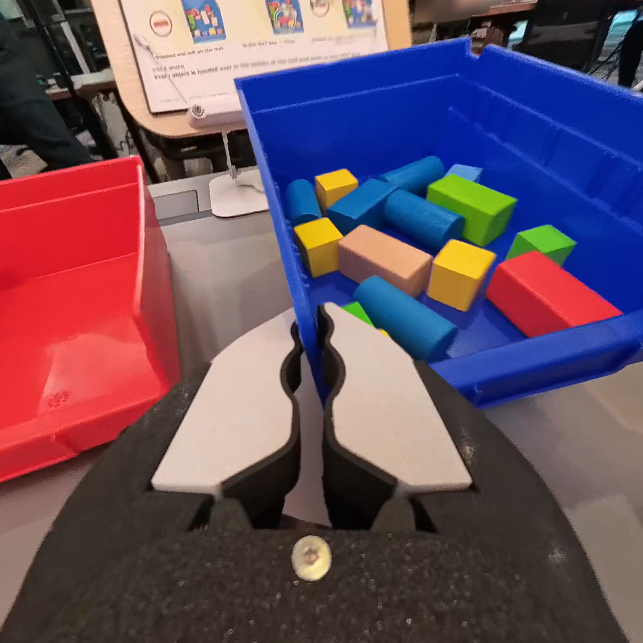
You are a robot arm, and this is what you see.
How far does the spot at column 548, row 197 lie from the point of view of this shot?
23.4 cm.
Camera-to-spot at column 221, row 442 range?
7.0 cm.
The spot at column 348, row 38 is how far from the camera?
38.9 cm.
Find which of the spot at column 161, row 150 and the spot at column 11, row 581 lies farther from the camera.
The spot at column 161, row 150.
Find the distance between the spot at column 606, row 27 and the camera.
214.4 cm.
What is the depth value of the spot at column 551, row 599?
4.7 cm.
